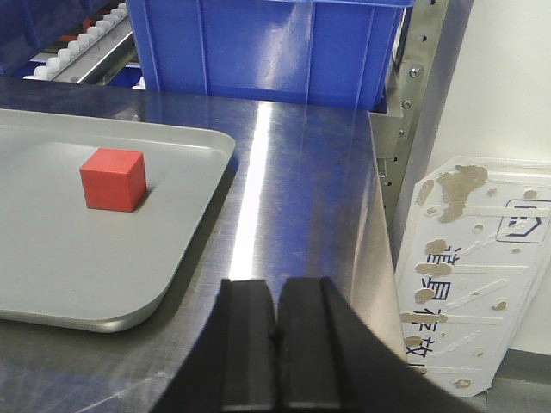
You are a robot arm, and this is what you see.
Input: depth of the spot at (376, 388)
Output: 7 centimetres
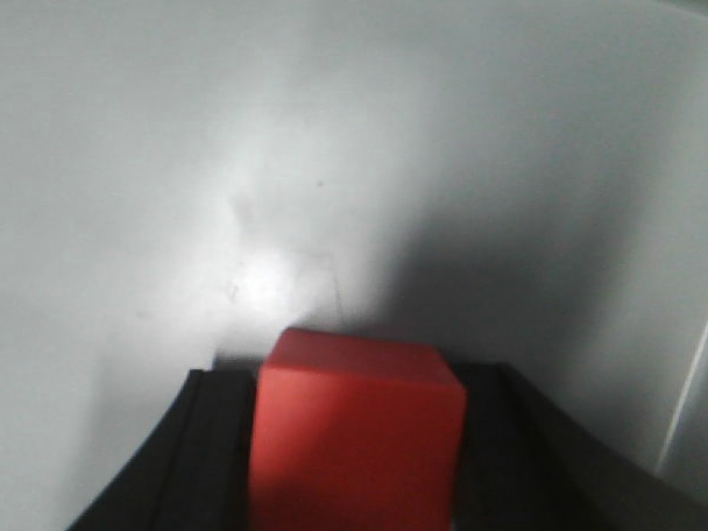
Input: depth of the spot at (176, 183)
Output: 14 centimetres
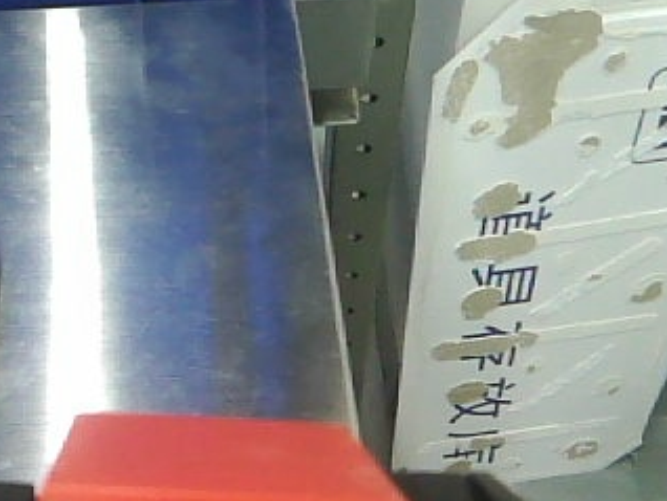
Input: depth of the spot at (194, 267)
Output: 40 centimetres
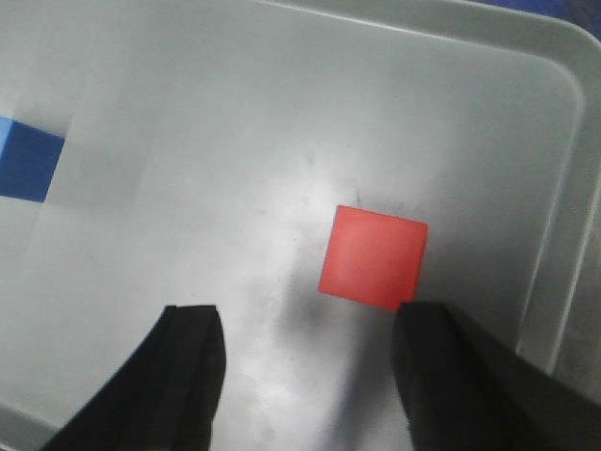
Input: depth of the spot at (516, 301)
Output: 20 centimetres
